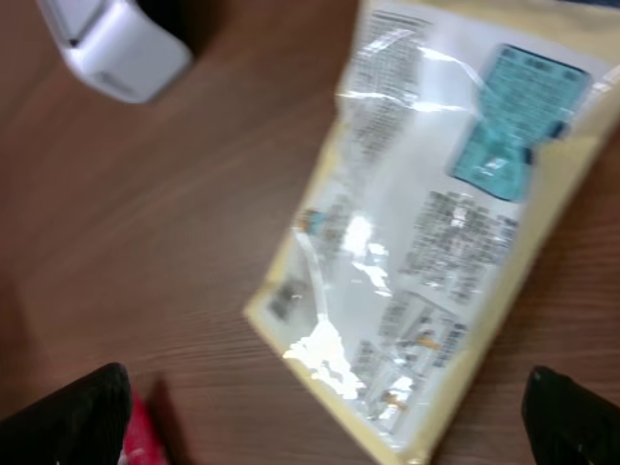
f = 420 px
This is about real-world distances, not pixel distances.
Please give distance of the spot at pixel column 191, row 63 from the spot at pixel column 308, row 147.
~15 cm
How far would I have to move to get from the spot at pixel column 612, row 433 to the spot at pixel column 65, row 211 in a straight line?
~53 cm
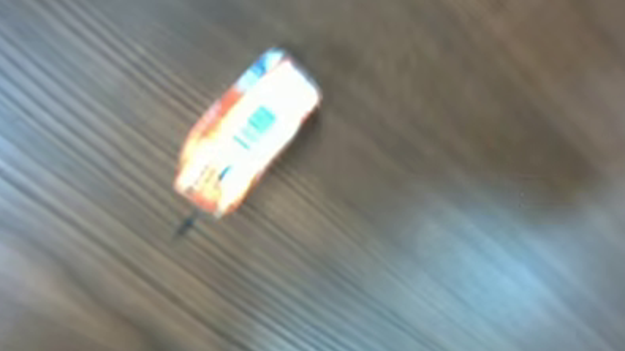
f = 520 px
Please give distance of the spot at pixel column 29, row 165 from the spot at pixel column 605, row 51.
~34 cm
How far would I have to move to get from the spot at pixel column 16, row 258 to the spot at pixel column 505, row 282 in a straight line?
~31 cm
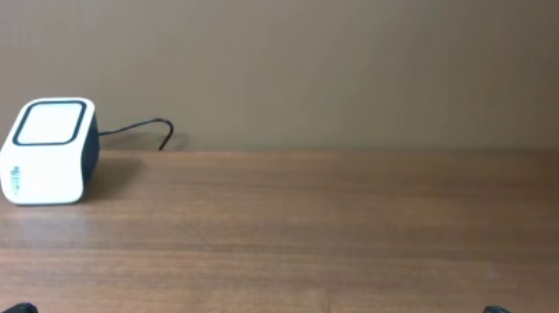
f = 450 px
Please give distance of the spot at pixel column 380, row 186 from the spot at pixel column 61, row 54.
~44 cm
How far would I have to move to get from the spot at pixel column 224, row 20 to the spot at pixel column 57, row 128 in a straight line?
~24 cm
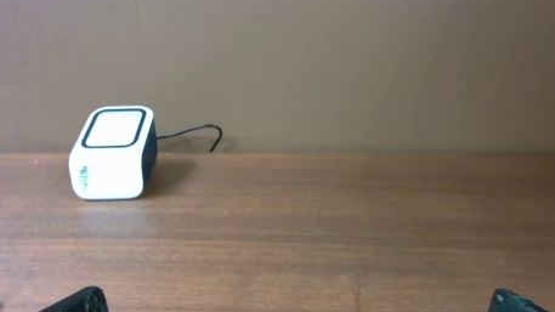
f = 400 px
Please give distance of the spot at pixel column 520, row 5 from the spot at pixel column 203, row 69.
~46 cm
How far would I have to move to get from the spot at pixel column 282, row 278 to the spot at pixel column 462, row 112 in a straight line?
~41 cm
